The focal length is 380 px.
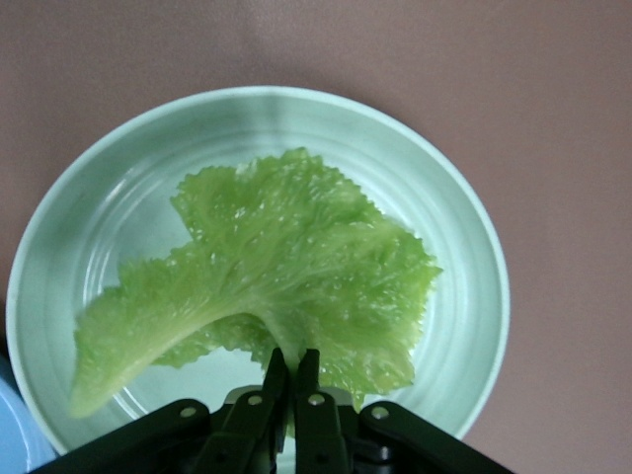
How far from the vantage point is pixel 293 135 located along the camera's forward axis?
14.5cm

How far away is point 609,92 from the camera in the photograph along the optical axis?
0.17 meters

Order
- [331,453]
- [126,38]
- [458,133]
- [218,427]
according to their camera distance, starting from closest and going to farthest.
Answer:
[331,453]
[218,427]
[126,38]
[458,133]

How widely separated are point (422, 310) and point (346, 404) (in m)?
0.06

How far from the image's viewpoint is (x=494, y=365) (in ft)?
0.55

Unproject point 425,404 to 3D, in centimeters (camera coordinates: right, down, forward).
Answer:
(5.1, 7.8, 18.3)

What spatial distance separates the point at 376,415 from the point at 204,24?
15.1cm

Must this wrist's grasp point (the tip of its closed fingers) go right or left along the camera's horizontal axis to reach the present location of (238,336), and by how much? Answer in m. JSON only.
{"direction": "left", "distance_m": 0.023}

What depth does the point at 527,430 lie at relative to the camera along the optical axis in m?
0.22

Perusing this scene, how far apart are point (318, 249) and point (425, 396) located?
94 millimetres

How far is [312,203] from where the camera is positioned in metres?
0.15

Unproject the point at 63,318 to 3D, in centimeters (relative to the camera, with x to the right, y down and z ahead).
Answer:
(-10.2, 3.1, 15.2)

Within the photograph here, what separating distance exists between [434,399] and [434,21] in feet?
0.55

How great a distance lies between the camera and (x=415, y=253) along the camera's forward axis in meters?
0.16

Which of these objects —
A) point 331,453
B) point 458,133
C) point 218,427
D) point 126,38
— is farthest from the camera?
point 458,133

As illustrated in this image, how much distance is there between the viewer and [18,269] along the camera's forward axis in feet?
0.44

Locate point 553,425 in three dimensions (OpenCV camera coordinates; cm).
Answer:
(13.4, 10.5, 21.7)

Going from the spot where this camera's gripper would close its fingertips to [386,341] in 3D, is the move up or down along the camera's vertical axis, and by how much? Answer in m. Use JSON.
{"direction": "up", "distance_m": 0.021}

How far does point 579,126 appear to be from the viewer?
0.17 meters

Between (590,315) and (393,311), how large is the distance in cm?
12.1

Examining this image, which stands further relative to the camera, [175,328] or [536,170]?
[536,170]

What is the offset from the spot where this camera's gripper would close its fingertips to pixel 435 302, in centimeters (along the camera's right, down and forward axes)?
(6.3, -3.4, 1.0)

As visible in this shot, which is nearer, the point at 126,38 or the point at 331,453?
the point at 331,453

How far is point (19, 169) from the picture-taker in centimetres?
15.3

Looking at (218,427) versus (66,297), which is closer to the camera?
(218,427)

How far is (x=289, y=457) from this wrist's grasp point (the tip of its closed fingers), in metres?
0.05

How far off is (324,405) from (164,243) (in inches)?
3.52
